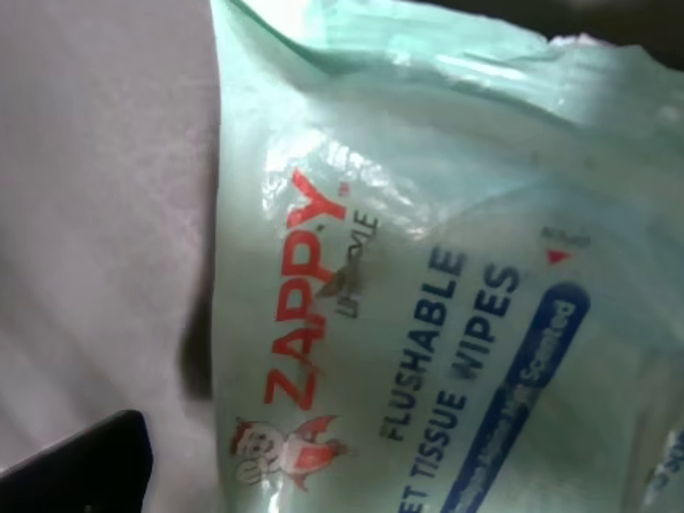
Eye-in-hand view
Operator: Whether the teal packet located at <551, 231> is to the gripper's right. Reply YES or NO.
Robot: YES
